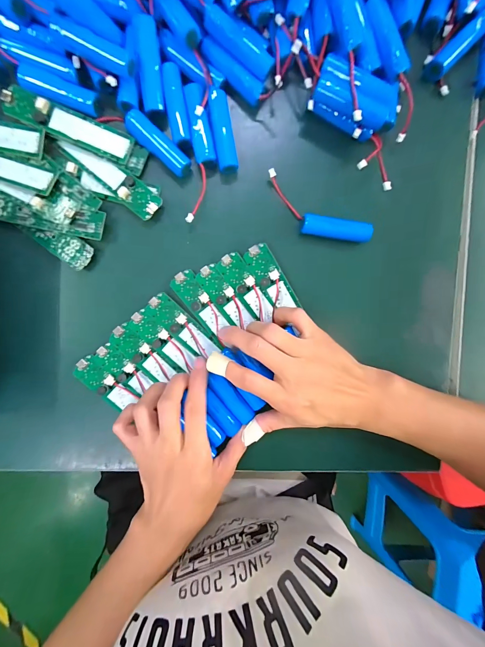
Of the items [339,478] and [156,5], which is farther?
[339,478]

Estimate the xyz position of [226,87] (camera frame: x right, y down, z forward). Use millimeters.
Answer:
(-15, -226, 268)

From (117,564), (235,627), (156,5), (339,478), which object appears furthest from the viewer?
(339,478)

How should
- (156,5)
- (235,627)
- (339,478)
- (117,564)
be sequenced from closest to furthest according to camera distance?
(235,627)
(156,5)
(117,564)
(339,478)

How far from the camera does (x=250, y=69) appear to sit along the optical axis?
0.812 feet

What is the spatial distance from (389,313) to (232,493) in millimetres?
299

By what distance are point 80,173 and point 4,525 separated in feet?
4.87

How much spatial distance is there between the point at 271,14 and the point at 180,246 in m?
0.21

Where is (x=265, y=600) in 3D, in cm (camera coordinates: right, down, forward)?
(1.7, 20.0, 20.2)

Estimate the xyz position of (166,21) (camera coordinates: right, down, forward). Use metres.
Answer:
(-0.064, -0.256, 0.237)

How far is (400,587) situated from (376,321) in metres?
0.22

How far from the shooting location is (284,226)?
289mm

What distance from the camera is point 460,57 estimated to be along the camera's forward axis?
10.54 inches

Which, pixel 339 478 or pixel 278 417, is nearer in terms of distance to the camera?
pixel 278 417

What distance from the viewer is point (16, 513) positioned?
113.7 cm

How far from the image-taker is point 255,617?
0.19 metres

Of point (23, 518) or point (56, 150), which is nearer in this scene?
point (56, 150)

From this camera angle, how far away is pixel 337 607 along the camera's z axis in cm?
19.2

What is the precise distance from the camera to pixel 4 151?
26.0 cm

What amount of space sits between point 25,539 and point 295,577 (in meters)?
1.51

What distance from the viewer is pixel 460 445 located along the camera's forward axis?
10.25 inches

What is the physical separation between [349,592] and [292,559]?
43 mm

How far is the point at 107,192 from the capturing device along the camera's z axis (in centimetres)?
26.9
